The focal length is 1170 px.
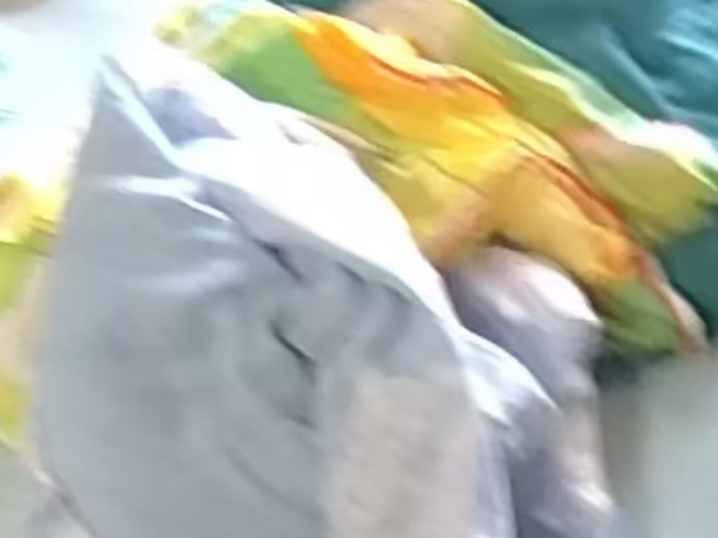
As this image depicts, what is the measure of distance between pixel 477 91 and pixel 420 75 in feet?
0.126

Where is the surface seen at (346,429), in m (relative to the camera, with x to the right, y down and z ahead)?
(-0.007, 0.081, 0.608)

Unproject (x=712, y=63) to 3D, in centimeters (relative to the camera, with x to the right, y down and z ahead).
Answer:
(25.0, -14.9, 87.2)

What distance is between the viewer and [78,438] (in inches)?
25.19

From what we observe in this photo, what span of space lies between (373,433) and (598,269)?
225 millimetres

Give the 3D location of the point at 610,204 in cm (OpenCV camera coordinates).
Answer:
(16.2, -4.4, 79.2)

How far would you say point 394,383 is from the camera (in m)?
0.608

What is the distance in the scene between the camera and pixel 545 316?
71.5cm

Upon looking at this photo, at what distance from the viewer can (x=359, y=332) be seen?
0.616 m

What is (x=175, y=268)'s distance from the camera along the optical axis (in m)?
0.612

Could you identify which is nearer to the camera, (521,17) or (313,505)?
(313,505)

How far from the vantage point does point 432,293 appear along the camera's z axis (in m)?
0.626

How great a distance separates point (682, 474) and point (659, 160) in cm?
21.7

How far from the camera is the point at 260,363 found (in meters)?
0.615

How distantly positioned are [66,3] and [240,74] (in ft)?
0.835

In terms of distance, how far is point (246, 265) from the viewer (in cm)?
61.7

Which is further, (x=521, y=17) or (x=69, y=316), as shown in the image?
(x=521, y=17)

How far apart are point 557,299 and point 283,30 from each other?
25.6 cm

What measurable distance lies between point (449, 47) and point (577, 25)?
0.288 ft

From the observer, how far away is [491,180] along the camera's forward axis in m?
0.723
